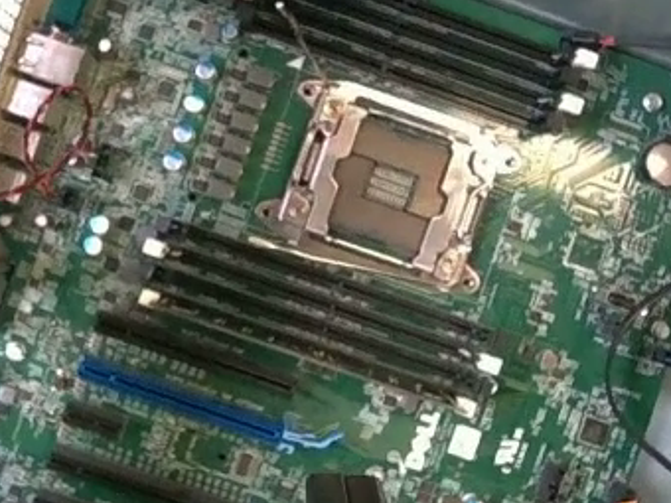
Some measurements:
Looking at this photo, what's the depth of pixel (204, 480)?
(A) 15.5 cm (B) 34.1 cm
(B)
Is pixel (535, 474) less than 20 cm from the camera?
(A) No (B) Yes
(A)
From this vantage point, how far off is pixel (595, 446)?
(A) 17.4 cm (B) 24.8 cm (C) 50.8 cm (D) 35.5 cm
(D)
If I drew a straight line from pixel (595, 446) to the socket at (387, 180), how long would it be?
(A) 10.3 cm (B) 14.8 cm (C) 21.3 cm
(B)
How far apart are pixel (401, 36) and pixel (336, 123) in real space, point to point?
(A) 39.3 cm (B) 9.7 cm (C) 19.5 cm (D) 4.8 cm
(D)
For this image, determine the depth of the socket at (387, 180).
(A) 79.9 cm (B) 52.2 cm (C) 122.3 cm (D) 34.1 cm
(D)
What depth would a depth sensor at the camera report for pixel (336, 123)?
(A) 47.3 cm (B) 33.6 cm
(B)
